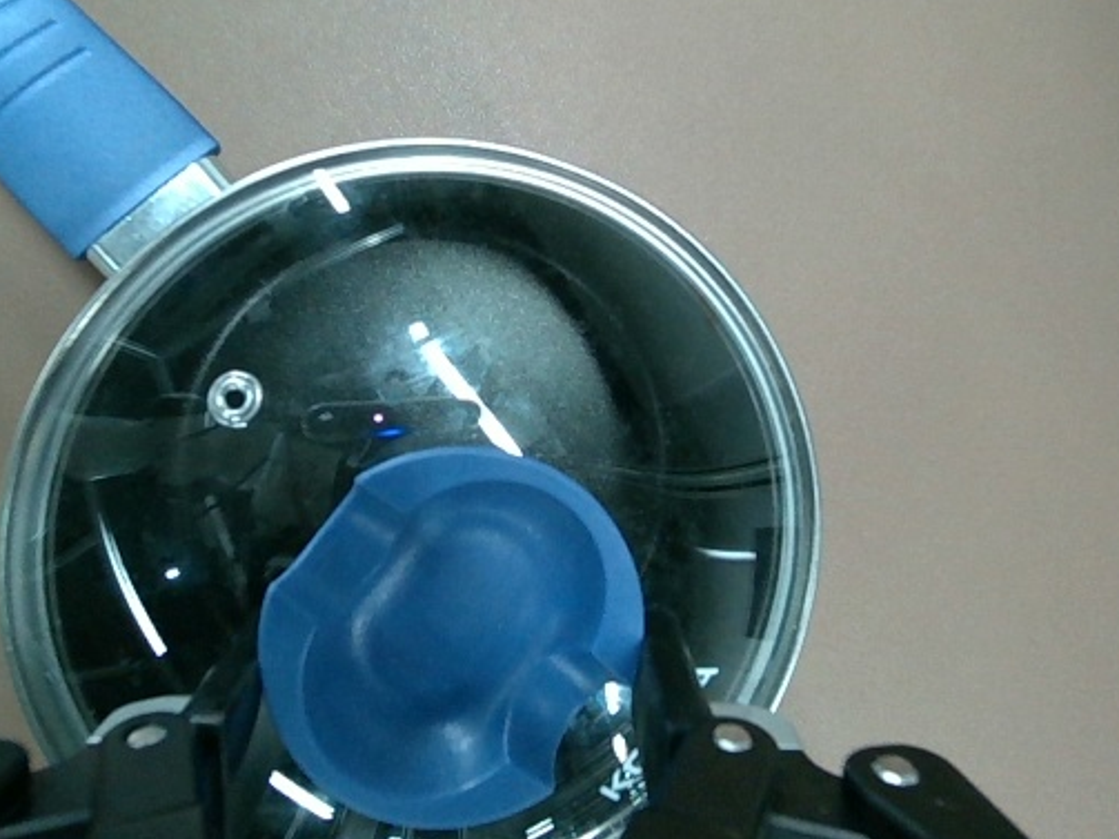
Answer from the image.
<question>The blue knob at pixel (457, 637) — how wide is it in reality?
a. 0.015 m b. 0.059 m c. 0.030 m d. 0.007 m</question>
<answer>b.</answer>
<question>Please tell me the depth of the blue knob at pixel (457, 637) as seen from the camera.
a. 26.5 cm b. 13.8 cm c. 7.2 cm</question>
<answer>b.</answer>
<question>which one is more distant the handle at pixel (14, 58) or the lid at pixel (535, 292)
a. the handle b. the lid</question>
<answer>b.</answer>
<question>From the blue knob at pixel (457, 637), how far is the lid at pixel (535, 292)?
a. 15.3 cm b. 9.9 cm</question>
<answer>b.</answer>
